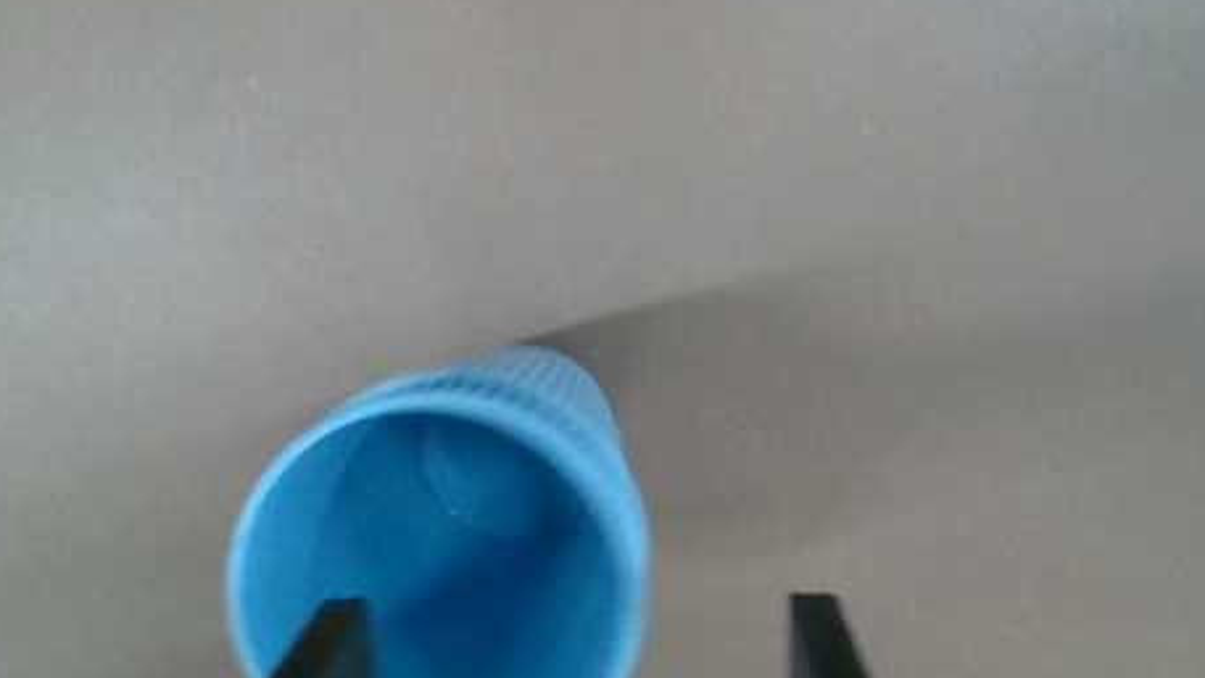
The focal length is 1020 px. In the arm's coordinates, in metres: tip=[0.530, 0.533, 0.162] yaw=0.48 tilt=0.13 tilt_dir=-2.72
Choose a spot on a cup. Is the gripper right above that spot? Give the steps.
Cup: pixel (462, 497)
Where the gripper would land: (616, 543)
Gap right in the image ≈ -0.063 m
Gap up in the image ≈ -0.028 m (measured parallel to the ground, though from here the point appears above the landing spot)
Image right, in the arm's axes = (cos(yaw), sin(yaw)) = (cos(0.48), sin(0.48)) = (0.887, 0.462)
Image up, in the arm's axes = (-sin(yaw), cos(yaw)) = (-0.462, 0.887)
Move = gap right · image right + gap up · image up = -0.063 · (0.887, 0.462) + (-0.028) · (-0.462, 0.887) = (-0.043, -0.054) m
New position = tip + move = (0.530, 0.533) + (-0.043, -0.054) = (0.487, 0.479) m
Distance to move = √((-0.043)² + (-0.054)²) = 0.069 m
Lined up (within 0.02 m)? 0.069 ≥ 0.02, so no
